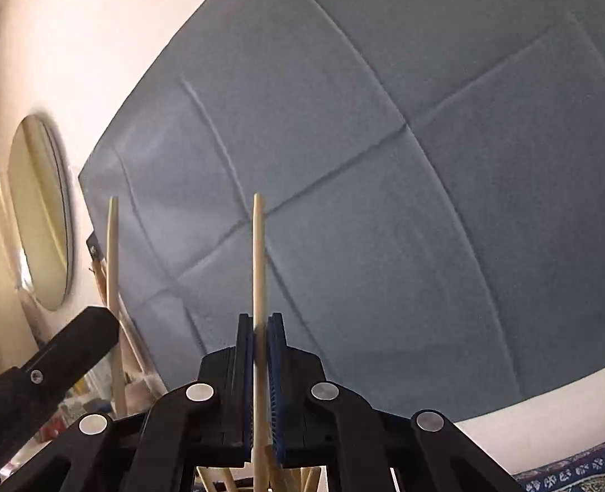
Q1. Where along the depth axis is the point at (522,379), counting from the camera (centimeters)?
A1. 28.1

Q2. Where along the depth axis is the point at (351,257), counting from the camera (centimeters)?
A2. 35.2

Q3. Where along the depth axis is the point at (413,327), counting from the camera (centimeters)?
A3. 33.2

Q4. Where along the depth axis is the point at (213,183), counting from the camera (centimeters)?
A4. 42.5

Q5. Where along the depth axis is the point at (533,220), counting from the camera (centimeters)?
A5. 25.5

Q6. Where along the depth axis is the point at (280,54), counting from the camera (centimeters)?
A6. 34.2

